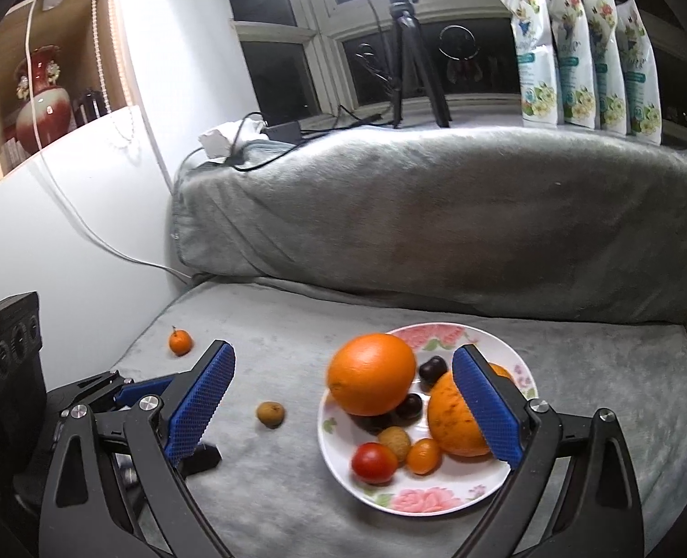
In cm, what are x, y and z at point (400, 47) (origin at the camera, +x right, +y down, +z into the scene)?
(7.3, -29.1, 25.9)

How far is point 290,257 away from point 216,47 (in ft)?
1.86

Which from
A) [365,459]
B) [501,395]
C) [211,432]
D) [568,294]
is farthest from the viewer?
[211,432]

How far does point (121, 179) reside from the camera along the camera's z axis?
0.36 metres

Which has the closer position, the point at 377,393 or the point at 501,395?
the point at 501,395

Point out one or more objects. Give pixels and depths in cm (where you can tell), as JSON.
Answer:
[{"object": "loose brown longan", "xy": [270, 413], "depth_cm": 23.8}, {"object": "small tangerine", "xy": [179, 343], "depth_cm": 35.0}, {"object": "cable", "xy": [94, 235]}, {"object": "small orange fruit", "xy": [423, 456], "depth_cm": 16.9}, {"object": "white wall", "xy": [67, 235]}, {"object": "grey covered backrest", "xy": [431, 217], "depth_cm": 24.4}]

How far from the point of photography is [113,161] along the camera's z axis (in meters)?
0.34

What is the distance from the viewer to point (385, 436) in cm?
19.0

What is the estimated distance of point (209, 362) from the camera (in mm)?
95

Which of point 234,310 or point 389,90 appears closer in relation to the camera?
point 389,90

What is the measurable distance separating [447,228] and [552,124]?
0.805 feet

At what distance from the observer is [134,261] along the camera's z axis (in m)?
0.41

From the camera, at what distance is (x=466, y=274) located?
265 millimetres

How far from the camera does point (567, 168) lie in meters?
0.16

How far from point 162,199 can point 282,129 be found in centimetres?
27.5

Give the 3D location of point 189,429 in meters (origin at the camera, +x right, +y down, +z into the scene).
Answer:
(-0.049, 0.049, 0.071)

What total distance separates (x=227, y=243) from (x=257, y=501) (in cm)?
39.6

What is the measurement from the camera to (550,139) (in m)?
0.17
